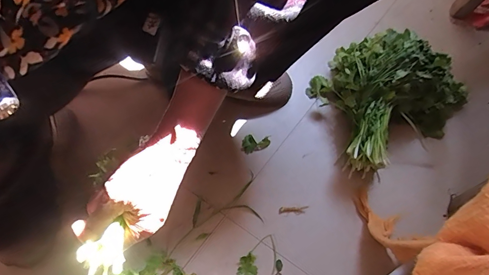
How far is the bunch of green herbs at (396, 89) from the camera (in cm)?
53.0
